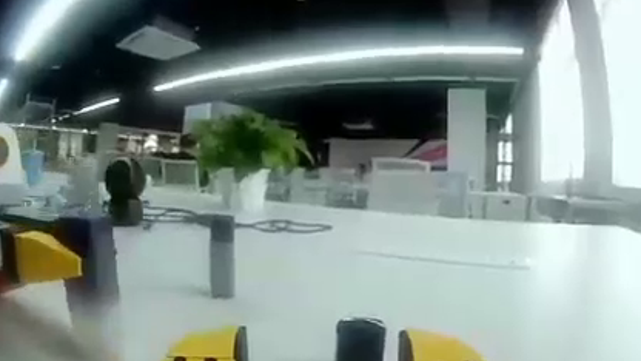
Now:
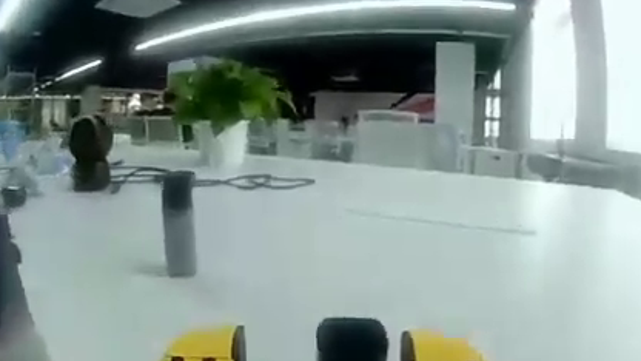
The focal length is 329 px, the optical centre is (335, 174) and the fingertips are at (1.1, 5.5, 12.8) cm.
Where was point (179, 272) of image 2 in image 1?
[222, 294]
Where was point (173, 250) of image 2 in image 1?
[217, 276]
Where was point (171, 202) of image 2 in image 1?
[216, 236]
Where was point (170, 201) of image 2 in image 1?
[215, 235]
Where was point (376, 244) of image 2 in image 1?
[387, 278]
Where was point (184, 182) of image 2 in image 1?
[229, 222]
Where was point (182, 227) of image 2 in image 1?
[225, 257]
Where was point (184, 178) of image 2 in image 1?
[229, 218]
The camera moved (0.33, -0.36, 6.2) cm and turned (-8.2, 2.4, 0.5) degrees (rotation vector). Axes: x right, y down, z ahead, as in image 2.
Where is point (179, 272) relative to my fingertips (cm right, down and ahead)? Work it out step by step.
In image 1: (222, 294)
Lens distortion: too large to triangulate
Estimated depth: about 23.3 cm
Right of the camera: about -12.4 cm
Down from the camera: about 7.8 cm
From the fingertips = (right, down, depth) - fingertips = (-12.4, 7.8, 23.3) - (1.1, 5.5, 12.8) = (-13.5, 2.3, 10.5) cm
Is that point where the fingertips would close? no
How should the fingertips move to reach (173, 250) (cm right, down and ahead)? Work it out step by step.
In image 1: (217, 276)
Lens distortion: too large to triangulate
Estimated depth: about 23.0 cm
Right of the camera: about -12.7 cm
Down from the camera: about 5.9 cm
From the fingertips = (right, down, depth) - fingertips = (-12.7, 5.9, 23.0) - (1.1, 5.5, 12.8) = (-13.8, 0.4, 10.2) cm
Is that point where the fingertips would close? no
